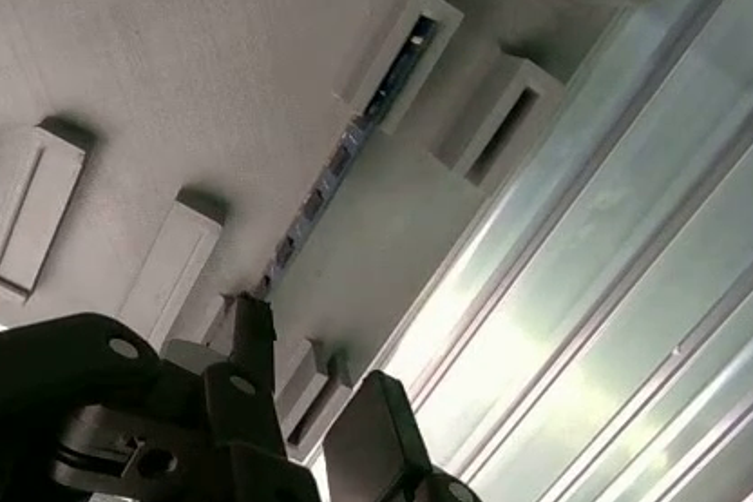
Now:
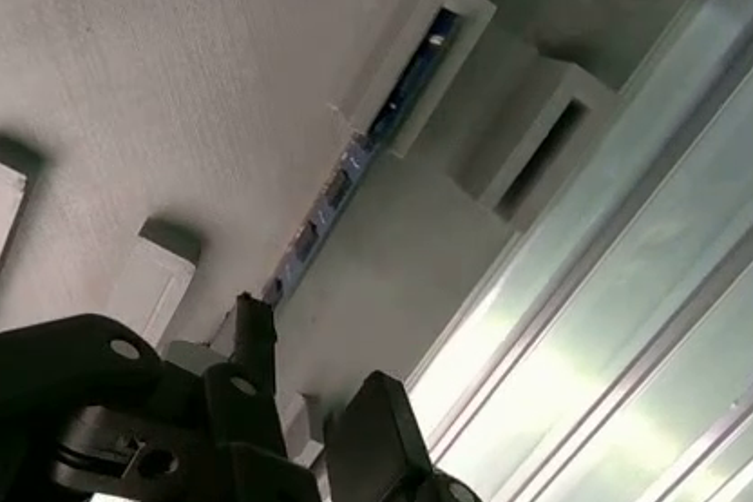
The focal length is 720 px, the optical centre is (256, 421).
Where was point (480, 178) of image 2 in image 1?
[454, 151]
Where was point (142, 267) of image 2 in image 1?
[176, 228]
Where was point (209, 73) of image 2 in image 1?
[234, 67]
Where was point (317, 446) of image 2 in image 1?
[322, 378]
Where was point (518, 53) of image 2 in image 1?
[485, 51]
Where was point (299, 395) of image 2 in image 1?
[306, 341]
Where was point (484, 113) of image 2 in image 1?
[458, 100]
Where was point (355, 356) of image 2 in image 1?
[353, 306]
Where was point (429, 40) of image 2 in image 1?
[411, 41]
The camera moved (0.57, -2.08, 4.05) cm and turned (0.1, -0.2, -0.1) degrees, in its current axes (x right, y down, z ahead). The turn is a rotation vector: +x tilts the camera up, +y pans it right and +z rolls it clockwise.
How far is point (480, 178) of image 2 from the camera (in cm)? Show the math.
In image 1: (454, 151)
Lens distortion: small
With the camera's turn undone = (454, 151) rotated by (-0.1, 0.2, 0.1) degrees = (457, 153)
Parallax in y = 153 − 178 = -25 px
Pixels from centre = 153 − 421 = -268 px
Depth = (focal length × move down − pixels from centre × move ahead) ÷ parallax = (720 × (-2.08) − (-268) × 4.05) ÷ (-25) = (-1497.6 − (-1085.4)) ÷ (-25) = -412.2 ÷ (-25) = 16.5 cm
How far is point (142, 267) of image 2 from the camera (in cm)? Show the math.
In image 1: (176, 228)
Lens distortion: small
With the camera's turn undone = (176, 228) rotated by (-0.1, 0.2, 0.1) degrees = (179, 229)
Parallax in y = 229 − 267 = -38 px
Pixels from centre = 229 − 421 = -192 px
Depth = (focal length × move down − pixels from centre × move ahead) ÷ parallax = (720 × (-2.08) − (-192) × 4.05) ÷ (-38) = (-1497.6 − (-777.6)) ÷ (-38) = -720 ÷ (-38) = 18.9 cm
